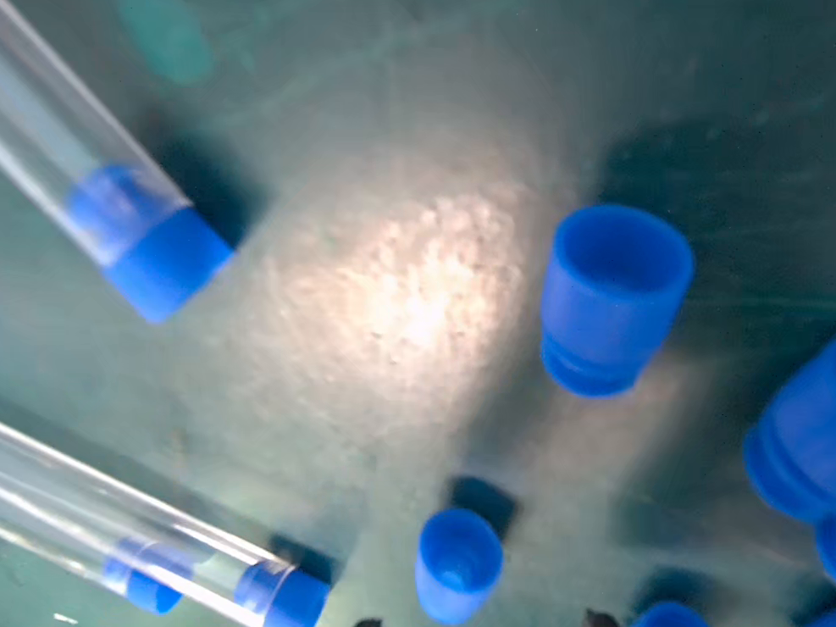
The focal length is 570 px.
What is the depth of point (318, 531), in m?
0.14
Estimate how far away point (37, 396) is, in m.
0.14
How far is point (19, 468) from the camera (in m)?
0.16
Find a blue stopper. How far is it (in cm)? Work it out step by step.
Position in the image: (620, 272)
Edge pixels: (594, 397), (633, 209)
Apparent size = √((633 - 594)² + (397 - 209)²) = 192 px
Physical size ≈ 2.0 cm
Depth = focal length · physical size / apparent size = 570 · 2.0 / 192 = 5.9 cm
